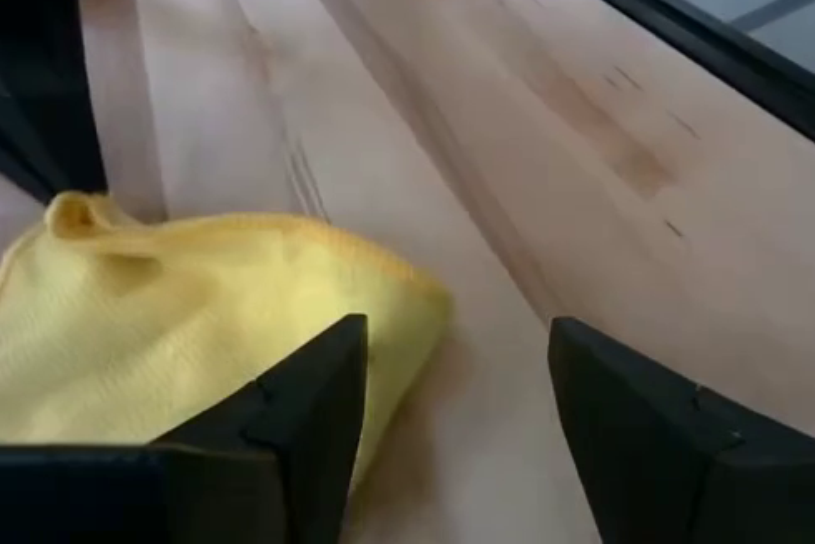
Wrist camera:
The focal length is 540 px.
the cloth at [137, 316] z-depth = 5.8 inches
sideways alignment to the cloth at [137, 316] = 3.5 inches to the left
